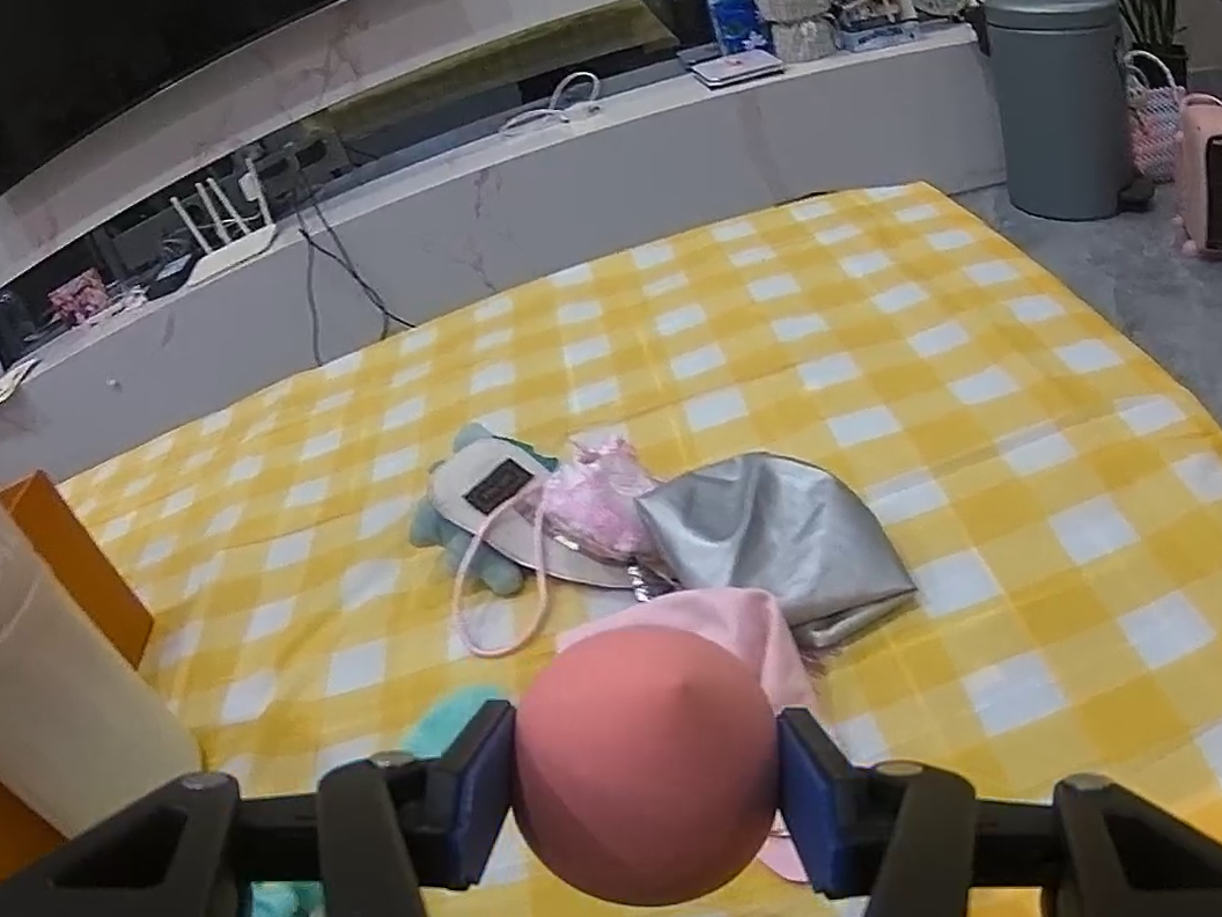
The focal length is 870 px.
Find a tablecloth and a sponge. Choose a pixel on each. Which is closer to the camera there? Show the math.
Tablecloth: at (1069, 483), depth ~ 31.7 cm
Sponge: at (647, 761), depth ~ 11.5 cm
Comparison: 11.5 < 31.7
Answer: sponge
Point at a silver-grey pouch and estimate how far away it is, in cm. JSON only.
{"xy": [768, 552], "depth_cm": 30.0}
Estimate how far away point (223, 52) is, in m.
1.30
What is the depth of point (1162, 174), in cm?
129.6
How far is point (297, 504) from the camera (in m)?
0.48
